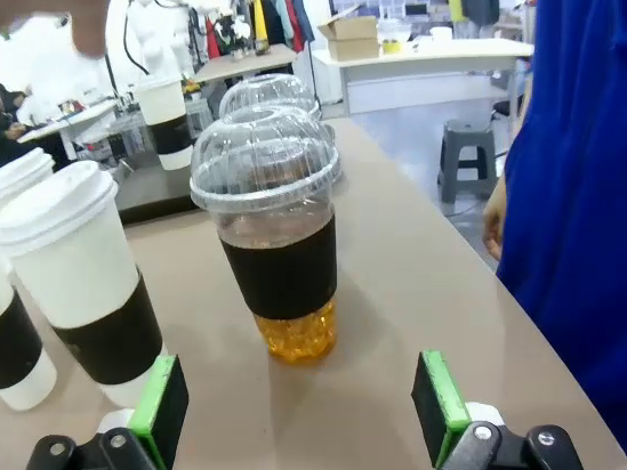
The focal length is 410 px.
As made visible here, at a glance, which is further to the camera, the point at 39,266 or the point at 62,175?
the point at 62,175

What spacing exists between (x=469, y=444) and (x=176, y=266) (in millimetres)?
407

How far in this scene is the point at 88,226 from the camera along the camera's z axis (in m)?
0.206

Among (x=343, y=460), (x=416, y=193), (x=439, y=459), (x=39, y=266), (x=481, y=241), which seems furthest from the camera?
(x=481, y=241)

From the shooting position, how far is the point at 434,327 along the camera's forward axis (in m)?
0.309

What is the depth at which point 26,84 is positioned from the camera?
6.849 feet

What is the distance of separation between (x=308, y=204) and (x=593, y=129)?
23.0 cm

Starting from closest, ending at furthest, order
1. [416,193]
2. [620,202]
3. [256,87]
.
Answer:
[620,202]
[256,87]
[416,193]

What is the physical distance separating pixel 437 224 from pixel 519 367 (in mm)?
208

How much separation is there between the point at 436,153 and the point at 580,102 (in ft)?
9.296

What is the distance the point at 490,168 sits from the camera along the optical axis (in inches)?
86.15

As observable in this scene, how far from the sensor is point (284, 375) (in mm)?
289

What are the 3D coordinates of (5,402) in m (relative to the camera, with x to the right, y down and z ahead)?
(-0.282, 0.152, 0.282)

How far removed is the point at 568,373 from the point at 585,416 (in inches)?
1.54

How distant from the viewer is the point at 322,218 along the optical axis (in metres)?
0.241

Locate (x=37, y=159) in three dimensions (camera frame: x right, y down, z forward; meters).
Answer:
(-0.263, -0.075, 0.331)

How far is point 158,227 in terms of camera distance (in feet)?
1.745

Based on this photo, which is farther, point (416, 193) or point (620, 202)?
point (416, 193)

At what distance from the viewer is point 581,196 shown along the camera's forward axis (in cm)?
28.4

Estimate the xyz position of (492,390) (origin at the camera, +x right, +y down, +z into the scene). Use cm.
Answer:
(12.1, 10.4, 24.8)

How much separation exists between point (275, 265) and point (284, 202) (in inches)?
1.74

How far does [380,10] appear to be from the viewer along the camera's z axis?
5.143m

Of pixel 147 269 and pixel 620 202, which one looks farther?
pixel 147 269
